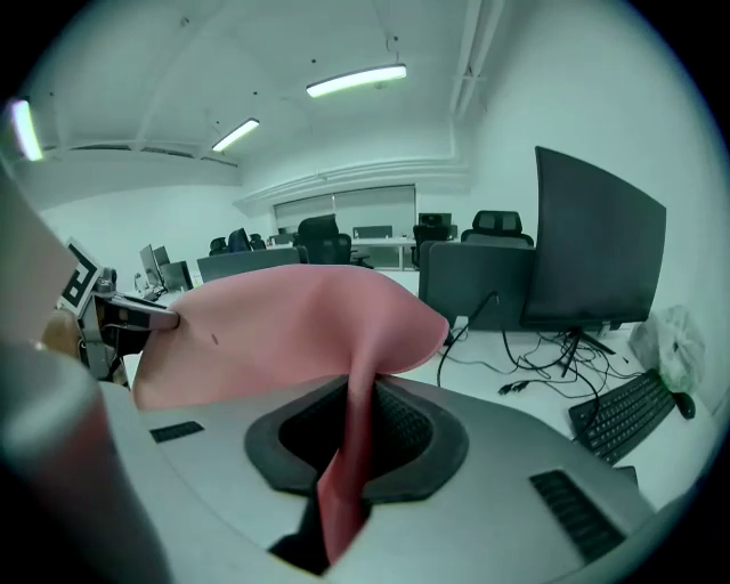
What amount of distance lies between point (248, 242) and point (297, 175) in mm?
2532

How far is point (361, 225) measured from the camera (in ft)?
11.808

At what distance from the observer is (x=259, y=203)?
12.819ft

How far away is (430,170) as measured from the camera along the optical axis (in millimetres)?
2657

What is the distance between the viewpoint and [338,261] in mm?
1254

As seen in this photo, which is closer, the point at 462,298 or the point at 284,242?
the point at 462,298

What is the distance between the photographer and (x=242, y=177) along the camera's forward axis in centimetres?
361.5

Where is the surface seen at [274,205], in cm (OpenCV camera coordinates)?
(-233.6, -217.0, 397.6)

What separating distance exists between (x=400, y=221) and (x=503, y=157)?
6.978 feet

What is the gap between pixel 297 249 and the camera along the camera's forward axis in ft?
1.758

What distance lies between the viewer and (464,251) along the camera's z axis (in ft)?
1.241

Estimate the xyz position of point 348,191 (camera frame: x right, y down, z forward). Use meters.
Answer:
(-0.322, -2.098, 3.410)

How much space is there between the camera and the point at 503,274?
1.195 ft

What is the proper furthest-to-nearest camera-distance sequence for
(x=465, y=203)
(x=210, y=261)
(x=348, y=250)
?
(x=465, y=203), (x=348, y=250), (x=210, y=261)

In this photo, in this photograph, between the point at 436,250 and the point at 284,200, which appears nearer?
the point at 436,250

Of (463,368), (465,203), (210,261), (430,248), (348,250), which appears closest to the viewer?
(463,368)

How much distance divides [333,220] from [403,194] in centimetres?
256.9

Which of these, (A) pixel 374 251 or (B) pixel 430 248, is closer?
(B) pixel 430 248

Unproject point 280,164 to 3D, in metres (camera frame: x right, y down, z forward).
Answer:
(-1.917, -2.847, 3.234)

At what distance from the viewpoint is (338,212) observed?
3.656m

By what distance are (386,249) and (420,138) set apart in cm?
216.1

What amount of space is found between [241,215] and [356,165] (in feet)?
11.263

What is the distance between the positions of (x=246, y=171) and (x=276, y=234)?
1927 millimetres
